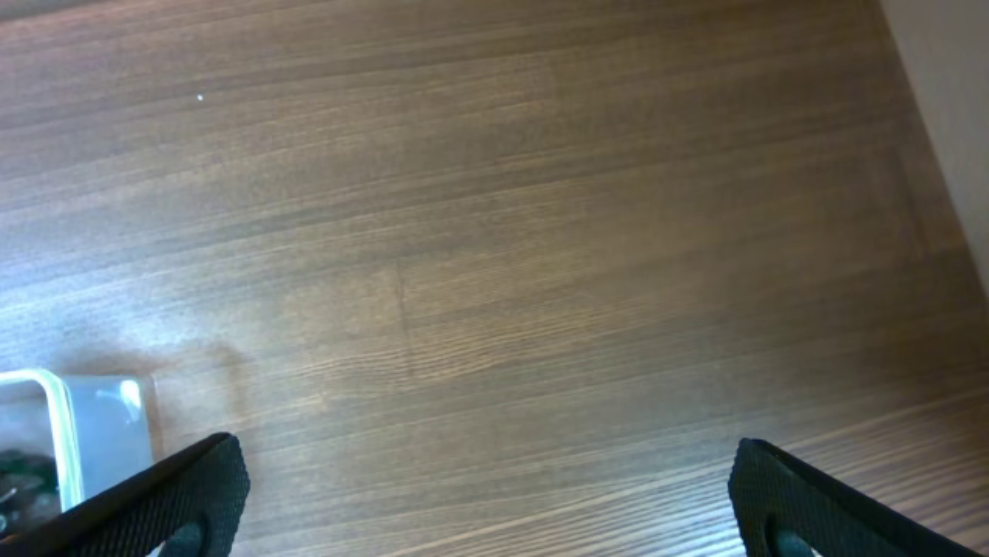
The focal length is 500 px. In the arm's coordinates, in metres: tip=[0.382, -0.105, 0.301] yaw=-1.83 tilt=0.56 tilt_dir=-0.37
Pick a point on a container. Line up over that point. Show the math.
Container: pixel (73, 420)
Spot straight below the gripper: (464, 371)
Offset right in the picture ≈ -0.239 m
Offset up in the picture ≈ -0.028 m
Picture right, in the arm's axes = (cos(yaw), sin(yaw)) = (cos(-1.83), sin(-1.83)) = (-0.256, -0.967)
Picture up, in the arm's axes = (-sin(yaw), cos(yaw)) = (0.967, -0.256)
Move = offset right × picture right + offset up × picture up = -0.239 × (-0.256, -0.967) + (-0.028) × (0.967, -0.256) = (0.034, 0.238) m
New position = tip + move = (0.382, -0.105) + (0.034, 0.238) = (0.416, 0.133) m
Distance to move = √(0.034² + 0.238²) = 0.240 m
Lined up before moving (within 0.02 m)? 0.240 ≥ 0.02, so no
